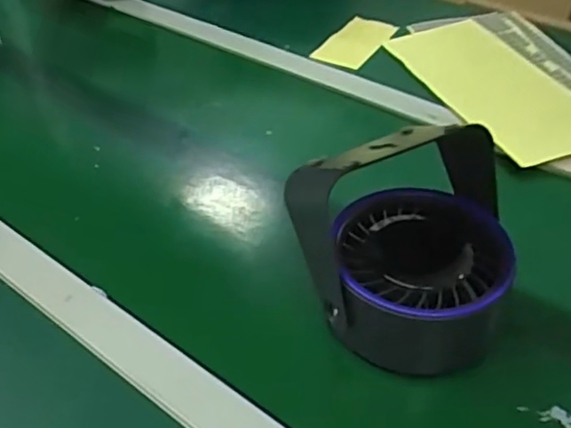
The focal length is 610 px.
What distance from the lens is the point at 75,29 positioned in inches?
42.12

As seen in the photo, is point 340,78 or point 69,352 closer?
point 69,352

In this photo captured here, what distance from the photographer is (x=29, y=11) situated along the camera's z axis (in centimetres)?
108.8

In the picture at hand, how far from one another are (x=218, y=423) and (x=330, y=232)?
0.16m

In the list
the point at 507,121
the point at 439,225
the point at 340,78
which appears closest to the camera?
the point at 439,225

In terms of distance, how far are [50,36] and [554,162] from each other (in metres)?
0.89

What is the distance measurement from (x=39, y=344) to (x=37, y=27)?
2.622 feet

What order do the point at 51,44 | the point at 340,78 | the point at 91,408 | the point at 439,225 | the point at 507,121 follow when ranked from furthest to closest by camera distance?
the point at 51,44
the point at 507,121
the point at 340,78
the point at 439,225
the point at 91,408

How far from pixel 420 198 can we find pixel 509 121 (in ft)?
1.82

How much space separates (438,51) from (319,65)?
0.20 m

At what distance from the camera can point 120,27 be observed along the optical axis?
3.392 feet

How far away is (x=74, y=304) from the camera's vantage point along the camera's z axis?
510mm

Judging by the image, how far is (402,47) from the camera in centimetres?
89.6

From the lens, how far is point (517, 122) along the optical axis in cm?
97.6

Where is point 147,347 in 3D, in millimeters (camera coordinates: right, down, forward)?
(-108, 105, 474)

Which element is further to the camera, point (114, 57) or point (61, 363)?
point (114, 57)

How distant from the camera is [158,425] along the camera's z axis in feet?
1.41

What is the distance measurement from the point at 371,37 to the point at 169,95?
35.8 centimetres

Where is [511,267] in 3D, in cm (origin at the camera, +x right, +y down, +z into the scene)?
(15.9, 3.8, 42.7)

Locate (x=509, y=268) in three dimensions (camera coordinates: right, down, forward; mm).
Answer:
(157, 38, 426)

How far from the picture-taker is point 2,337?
0.49 m

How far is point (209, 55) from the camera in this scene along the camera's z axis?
937mm

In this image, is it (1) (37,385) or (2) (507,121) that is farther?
(2) (507,121)
